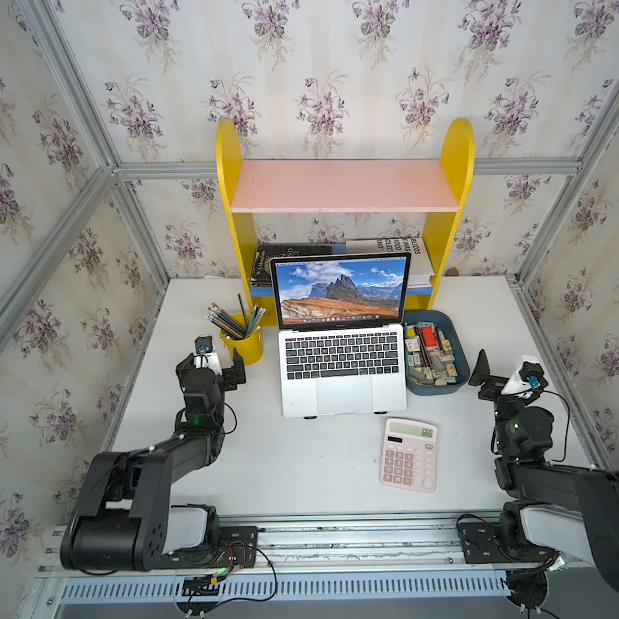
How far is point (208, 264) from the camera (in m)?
1.226
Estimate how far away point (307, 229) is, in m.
1.149
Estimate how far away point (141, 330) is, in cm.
113.4
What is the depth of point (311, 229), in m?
1.153
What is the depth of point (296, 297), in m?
0.853
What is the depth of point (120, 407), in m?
0.992
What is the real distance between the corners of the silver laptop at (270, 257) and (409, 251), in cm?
29.5
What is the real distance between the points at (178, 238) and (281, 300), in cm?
51.0
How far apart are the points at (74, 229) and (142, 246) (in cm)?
34.0
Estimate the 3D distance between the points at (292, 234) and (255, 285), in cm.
24.3
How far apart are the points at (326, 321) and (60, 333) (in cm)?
57.5
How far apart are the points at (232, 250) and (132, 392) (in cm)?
46.3
